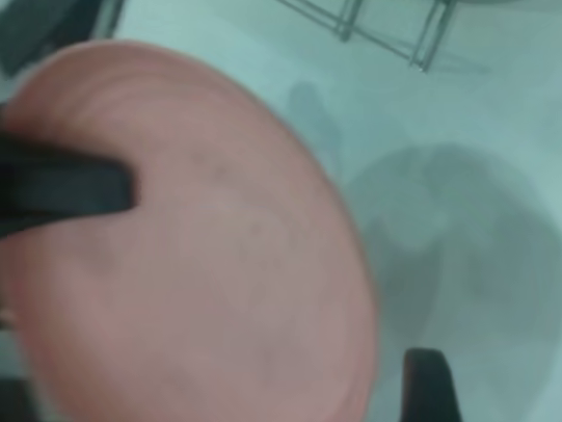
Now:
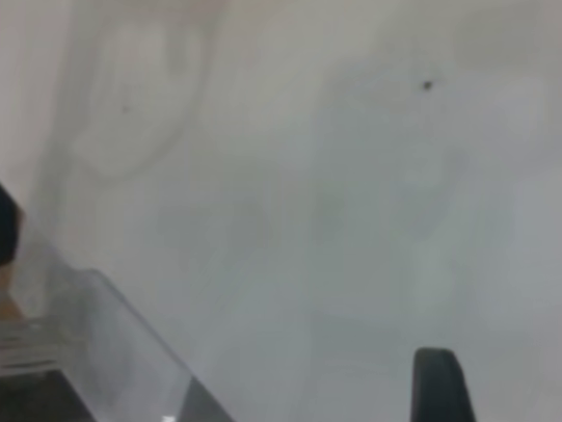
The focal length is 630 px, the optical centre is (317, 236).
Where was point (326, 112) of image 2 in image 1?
[503, 234]
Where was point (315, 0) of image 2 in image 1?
[499, 112]
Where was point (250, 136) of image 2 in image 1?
[405, 246]
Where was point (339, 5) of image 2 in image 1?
[529, 121]
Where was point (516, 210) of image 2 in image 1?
out of view
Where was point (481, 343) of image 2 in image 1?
out of view
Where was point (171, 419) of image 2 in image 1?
out of view
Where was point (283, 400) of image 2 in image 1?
out of view
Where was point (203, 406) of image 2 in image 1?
out of view
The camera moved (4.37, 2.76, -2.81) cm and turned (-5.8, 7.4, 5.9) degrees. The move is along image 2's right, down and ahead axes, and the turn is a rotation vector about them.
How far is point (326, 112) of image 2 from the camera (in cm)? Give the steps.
In image 1: (503, 234)
Lens distortion: small
With the camera's turn undone = (503, 234) rotated by (5.8, -7.4, -5.9) degrees = (414, 156)
Parallax in x = 414 − 326 = 88 px
Pixels from centre = 414 − 317 = 97 px
Depth = (focal length × move right − pixels from centre × move ahead) / parallax = (630 × 4.37 − 97 × (-2.81)) / 88 = (2753.1 − (-272.57)) / 88 = 3025.67 / 88 = 34.4 cm
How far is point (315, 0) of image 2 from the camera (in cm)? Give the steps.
In image 1: (499, 112)
Lens distortion: small
With the camera's turn undone = (499, 112) rotated by (5.8, -7.4, -5.9) degrees = (400, 34)
Parallax in x = 400 − 315 = 85 px
Pixels from centre = 400 − 317 = 83 px
Depth = (focal length × move right − pixels from centre × move ahead) / parallax = (630 × 4.37 − 83 × (-2.81)) / 85 = (2753.1 − (-233.23)) / 85 = 2986.33 / 85 = 35.1 cm
